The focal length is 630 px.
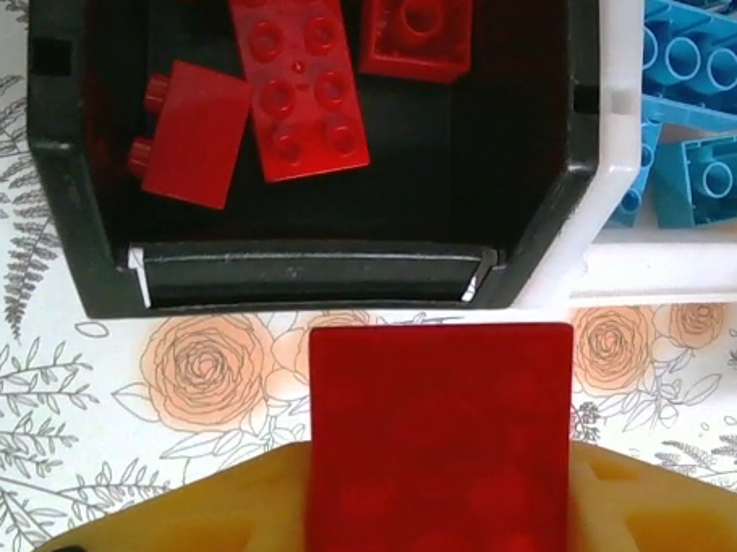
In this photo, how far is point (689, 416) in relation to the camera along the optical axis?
249mm

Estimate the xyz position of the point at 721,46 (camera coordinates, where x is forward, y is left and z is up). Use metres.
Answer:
(0.186, -0.112, 0.073)

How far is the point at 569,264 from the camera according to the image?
0.174m

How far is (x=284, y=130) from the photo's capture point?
18.4 cm

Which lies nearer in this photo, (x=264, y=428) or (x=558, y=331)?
(x=558, y=331)

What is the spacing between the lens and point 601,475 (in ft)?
0.256

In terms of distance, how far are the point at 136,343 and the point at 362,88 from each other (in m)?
0.108

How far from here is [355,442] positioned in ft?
0.251

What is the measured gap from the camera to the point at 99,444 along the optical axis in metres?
0.203

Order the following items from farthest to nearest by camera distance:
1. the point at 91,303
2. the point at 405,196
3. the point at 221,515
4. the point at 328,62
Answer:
the point at 405,196 → the point at 328,62 → the point at 91,303 → the point at 221,515

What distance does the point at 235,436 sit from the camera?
0.211 m

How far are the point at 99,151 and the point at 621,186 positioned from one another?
0.118 m

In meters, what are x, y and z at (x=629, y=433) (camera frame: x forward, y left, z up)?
(0.244, -0.103, -0.062)

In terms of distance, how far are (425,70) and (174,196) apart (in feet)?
0.277

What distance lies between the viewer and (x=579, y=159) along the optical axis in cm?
14.4

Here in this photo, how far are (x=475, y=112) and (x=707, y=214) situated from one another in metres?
0.096
